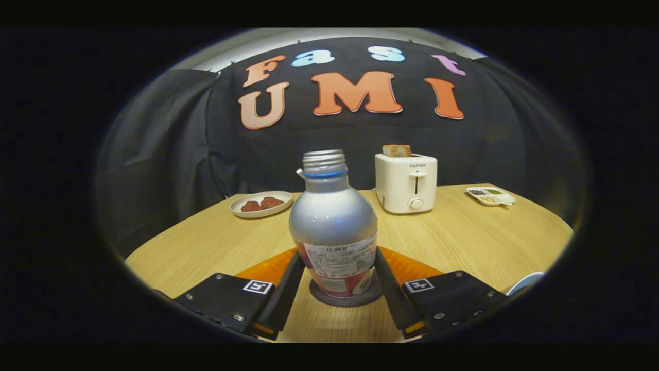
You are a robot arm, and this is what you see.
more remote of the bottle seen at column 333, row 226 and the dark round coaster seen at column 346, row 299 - The dark round coaster.
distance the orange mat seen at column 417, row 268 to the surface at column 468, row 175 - 749 mm.
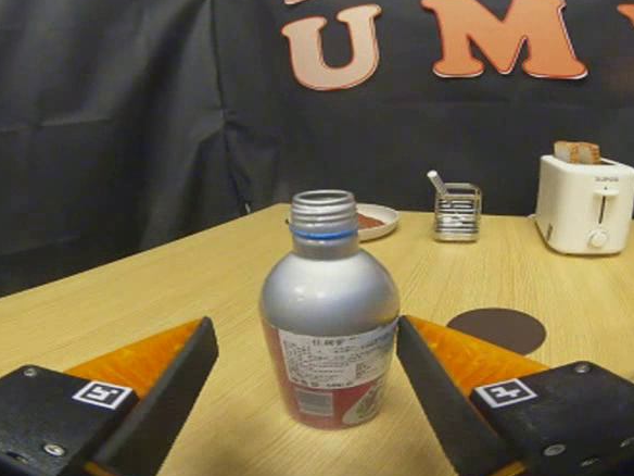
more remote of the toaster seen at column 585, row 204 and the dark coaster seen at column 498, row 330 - The toaster.
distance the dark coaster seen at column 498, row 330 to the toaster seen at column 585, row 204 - 279 mm.
